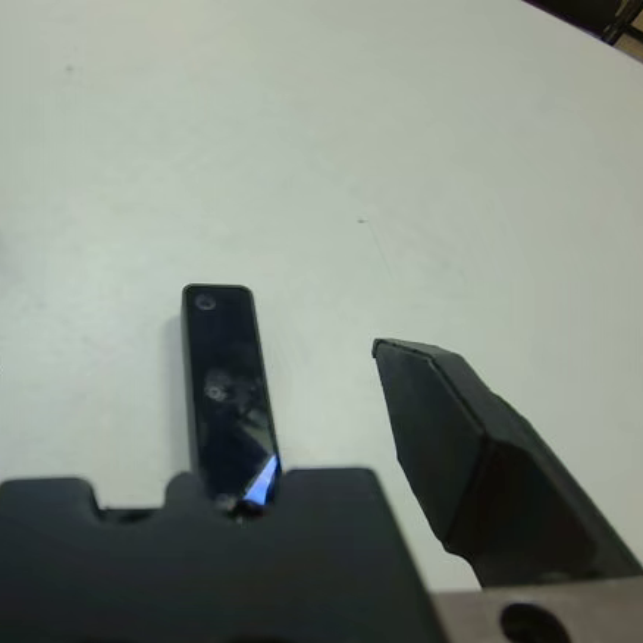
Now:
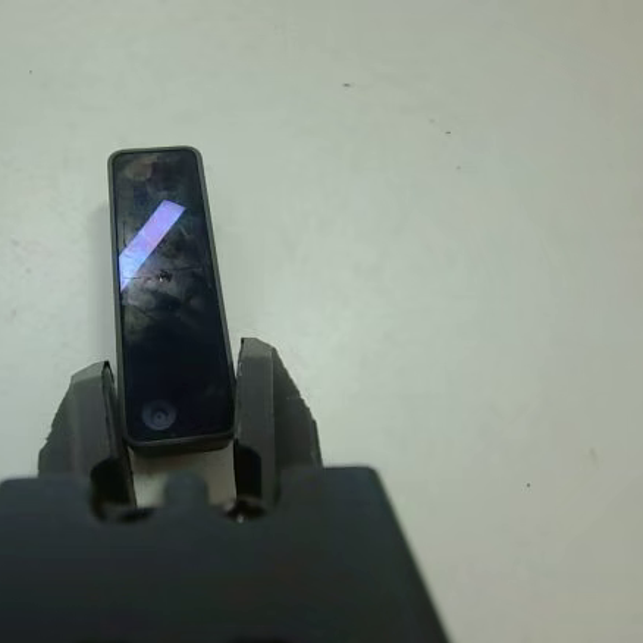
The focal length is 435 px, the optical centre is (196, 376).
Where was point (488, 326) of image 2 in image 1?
hidden
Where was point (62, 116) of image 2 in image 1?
[129, 237]
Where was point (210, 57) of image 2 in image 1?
[249, 194]
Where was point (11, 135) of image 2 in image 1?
[89, 251]
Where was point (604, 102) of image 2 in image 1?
[586, 239]
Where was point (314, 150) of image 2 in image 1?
[330, 276]
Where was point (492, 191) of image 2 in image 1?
[478, 318]
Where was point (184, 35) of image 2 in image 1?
[229, 174]
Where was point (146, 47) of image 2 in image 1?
[198, 183]
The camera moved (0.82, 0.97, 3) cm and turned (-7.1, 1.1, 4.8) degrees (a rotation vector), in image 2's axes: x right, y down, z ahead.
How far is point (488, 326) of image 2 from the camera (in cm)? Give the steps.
Match in image 1: hidden, so can't triangulate
Depth by eye ≈ 14.1 cm
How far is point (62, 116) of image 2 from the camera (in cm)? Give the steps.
Match in image 1: (129, 237)
Lens distortion: small
Corrected for the turn = (129, 237) rotated by (7.1, -1.1, -4.8) degrees = (103, 181)
Disparity in y = 181 − 116 = 65 px
Pixels from centre = 181 − 376 = -195 px
Depth = (focal length × move down − pixels from centre × move ahead) / disparity = (435 × 0.97 − (-195) × 3) / 65 = (421.95 − (-585)) / 65 = 1006.95 / 65 = 15.5 cm
